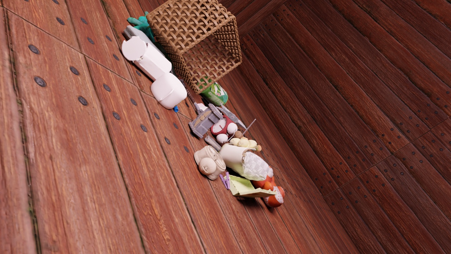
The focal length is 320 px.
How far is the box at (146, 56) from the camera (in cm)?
93.9
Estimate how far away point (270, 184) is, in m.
1.14
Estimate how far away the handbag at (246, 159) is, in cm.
107.1
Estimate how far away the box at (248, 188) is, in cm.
101.6
